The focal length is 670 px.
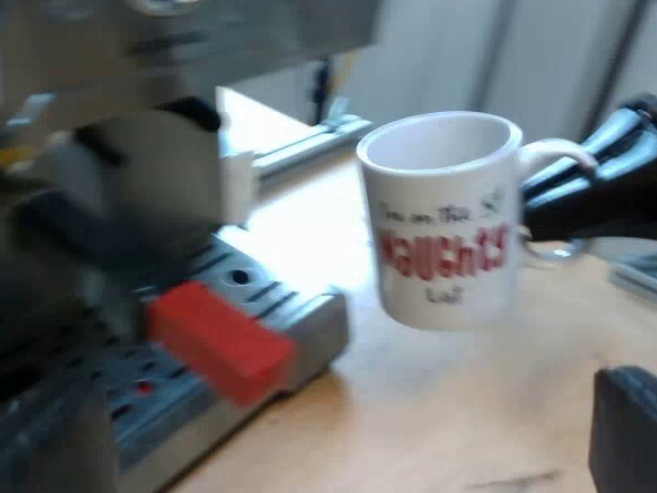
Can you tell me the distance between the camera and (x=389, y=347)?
510mm

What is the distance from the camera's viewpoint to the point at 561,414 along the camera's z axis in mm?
471

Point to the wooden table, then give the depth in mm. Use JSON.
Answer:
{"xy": [454, 420], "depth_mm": 454}

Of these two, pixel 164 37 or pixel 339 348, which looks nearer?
pixel 164 37

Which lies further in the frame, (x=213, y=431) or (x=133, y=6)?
(x=213, y=431)

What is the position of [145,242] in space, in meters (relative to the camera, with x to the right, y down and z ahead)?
(-0.125, -0.003, 0.462)

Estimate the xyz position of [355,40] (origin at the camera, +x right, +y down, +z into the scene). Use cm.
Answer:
(1.4, -11.0, 36.3)

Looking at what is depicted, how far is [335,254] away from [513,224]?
28.6 cm

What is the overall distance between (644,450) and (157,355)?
327 mm

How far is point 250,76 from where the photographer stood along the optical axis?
308 mm

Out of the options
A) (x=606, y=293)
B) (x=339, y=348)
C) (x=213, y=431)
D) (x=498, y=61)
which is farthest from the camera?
(x=498, y=61)

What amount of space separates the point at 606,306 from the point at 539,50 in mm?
1038

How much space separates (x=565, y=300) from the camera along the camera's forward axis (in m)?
0.590

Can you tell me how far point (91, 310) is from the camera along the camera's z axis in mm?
418

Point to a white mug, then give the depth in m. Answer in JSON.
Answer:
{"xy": [443, 219], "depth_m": 0.324}

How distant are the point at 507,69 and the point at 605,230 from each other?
1.301m

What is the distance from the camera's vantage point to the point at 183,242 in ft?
1.607

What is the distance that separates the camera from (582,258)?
2.150 feet

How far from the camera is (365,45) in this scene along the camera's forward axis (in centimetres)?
37.4
